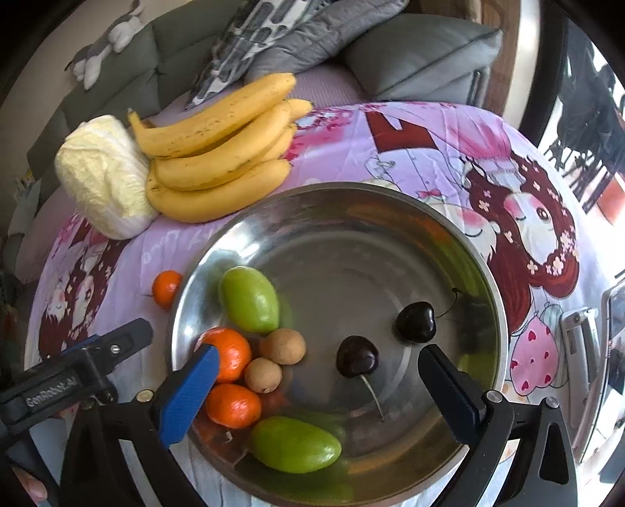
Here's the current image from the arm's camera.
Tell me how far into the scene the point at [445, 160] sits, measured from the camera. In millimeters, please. 226 millimeters
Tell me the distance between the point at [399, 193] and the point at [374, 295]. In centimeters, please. 8.2 centimeters
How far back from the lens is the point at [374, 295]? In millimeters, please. 175 millimeters
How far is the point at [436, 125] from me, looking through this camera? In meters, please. 0.260 meters
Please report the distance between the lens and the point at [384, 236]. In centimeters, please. 18.7 centimeters
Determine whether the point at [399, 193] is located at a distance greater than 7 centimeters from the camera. yes
